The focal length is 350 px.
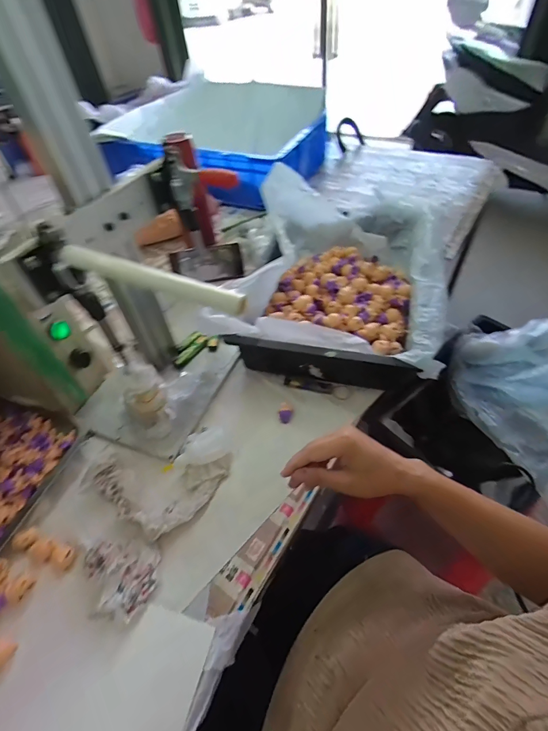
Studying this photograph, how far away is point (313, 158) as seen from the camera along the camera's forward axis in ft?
3.457

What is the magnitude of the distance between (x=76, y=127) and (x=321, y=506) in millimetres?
591

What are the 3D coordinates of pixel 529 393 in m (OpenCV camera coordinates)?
(0.476, 0.052, 0.658)

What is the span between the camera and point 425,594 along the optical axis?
414 millimetres

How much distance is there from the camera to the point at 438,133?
2.311 metres

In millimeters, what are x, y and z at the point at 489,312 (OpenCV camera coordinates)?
(1327, -328, 2179)

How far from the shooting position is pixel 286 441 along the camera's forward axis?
21.34 inches

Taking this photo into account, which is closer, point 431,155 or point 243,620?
point 243,620

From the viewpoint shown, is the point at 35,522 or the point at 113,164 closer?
the point at 35,522

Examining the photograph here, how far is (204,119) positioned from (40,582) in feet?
4.183

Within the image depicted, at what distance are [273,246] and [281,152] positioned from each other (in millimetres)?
367

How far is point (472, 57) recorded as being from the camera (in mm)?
1960

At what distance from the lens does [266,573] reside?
17.05 inches

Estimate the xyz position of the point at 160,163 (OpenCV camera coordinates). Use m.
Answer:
(-0.157, -0.279, 0.490)

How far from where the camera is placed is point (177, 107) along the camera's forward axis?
1.122 m

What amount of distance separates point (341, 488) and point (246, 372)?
307mm

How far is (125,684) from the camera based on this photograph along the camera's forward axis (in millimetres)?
411

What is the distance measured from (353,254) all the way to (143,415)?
53.7 centimetres

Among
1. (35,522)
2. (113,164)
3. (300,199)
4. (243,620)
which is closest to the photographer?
(243,620)

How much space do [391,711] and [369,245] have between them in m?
0.742

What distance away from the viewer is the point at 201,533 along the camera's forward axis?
458mm

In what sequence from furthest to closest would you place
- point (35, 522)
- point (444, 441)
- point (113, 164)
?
point (113, 164) > point (444, 441) > point (35, 522)

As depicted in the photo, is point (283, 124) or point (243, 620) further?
point (283, 124)
